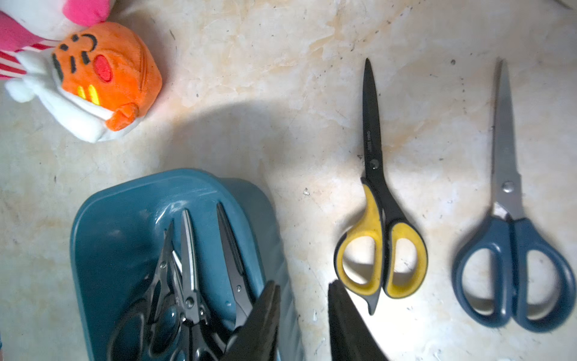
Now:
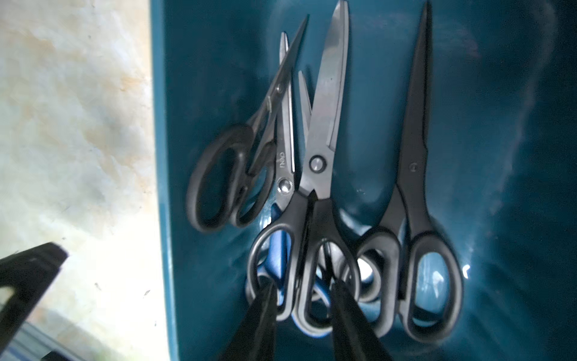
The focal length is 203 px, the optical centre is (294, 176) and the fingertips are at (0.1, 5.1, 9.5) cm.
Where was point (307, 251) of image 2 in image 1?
[192, 359]
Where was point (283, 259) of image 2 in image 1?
out of view
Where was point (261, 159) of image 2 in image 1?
[163, 307]
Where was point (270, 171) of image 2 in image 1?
[175, 309]
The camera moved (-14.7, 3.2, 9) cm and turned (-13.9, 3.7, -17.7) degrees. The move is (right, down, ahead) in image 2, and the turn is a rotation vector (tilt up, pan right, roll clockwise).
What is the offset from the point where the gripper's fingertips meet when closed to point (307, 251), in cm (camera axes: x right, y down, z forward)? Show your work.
In image 1: (192, 359)
Lens distortion: small
With the camera's turn undone = (192, 359) rotated by (13.9, -3.7, 17.7) degrees = (153, 255)
Disparity in x = 153 - 307 = -154 px
Pixels from centre = 153 - 294 = -141 px
Depth = (focal length · move right - pixels from centre · move ahead) / disparity = (203 · (-14.7) - (-141) · 9) / (-154) = (-2984.1 - (-1269)) / (-154) = -1715.1 / (-154) = 11.1 cm
Right of the camera ≈ 0.7 cm
Down from the camera ≈ 3.8 cm
Offset = (right, down, depth) - fingertips = (0.7, 3.8, 11.1) - (0.1, 5.1, 9.5) = (0.6, -1.3, 1.6) cm
Between the fingers? no
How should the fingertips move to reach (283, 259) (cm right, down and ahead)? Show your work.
In image 1: out of view, so can't triangulate
Estimated depth ≈ 11.8 cm
Right of the camera ≈ -0.7 cm
Down from the camera ≈ 4.5 cm
Offset = (right, down, depth) - fingertips = (-0.7, 4.5, 11.8) - (0.1, 5.1, 9.5) = (-0.8, -0.6, 2.3) cm
Between the fingers? no
